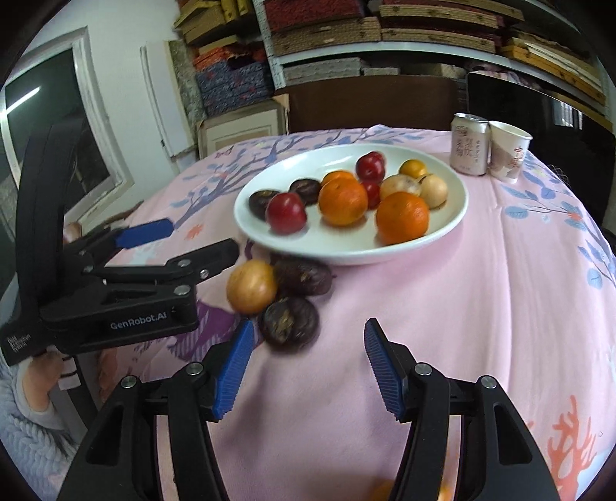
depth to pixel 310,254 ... 16.5 centimeters
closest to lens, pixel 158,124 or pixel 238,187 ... Pixel 238,187
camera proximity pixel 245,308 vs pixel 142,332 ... Pixel 142,332
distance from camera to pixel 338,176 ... 24.3 centimeters
